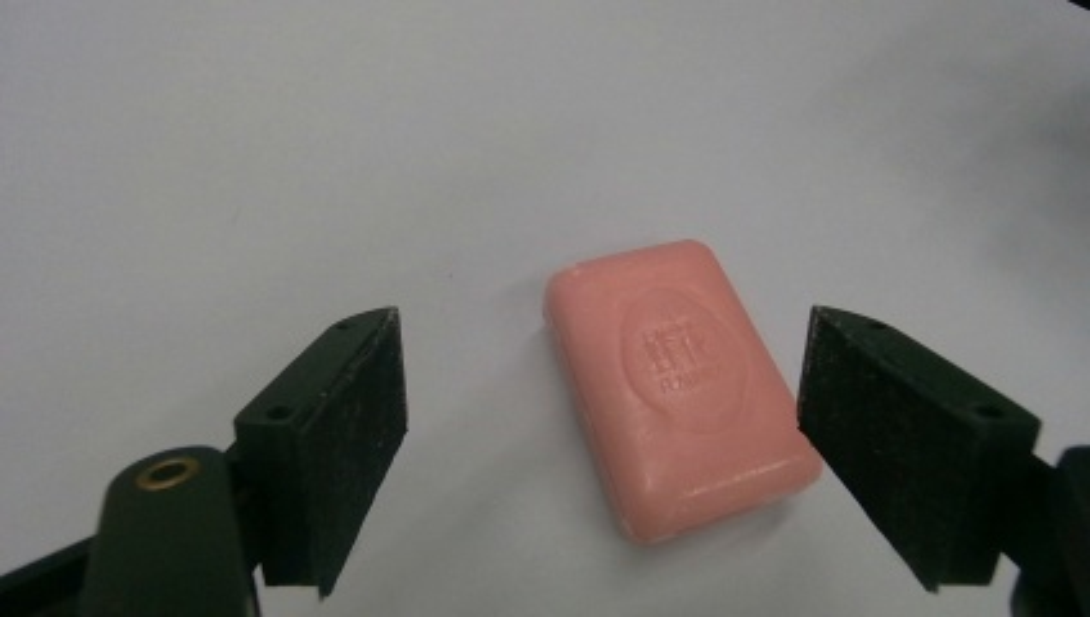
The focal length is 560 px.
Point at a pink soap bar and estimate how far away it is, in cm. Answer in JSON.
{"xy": [703, 448], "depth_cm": 13.2}
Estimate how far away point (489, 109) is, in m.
0.234
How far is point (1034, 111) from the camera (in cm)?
25.3
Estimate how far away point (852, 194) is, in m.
0.219
